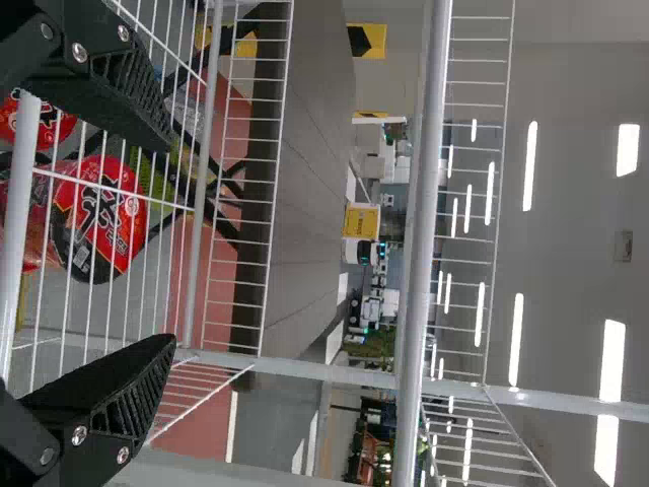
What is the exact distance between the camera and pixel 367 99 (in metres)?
2.07

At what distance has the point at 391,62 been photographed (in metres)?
1.66

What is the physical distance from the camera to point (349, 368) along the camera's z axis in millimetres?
482
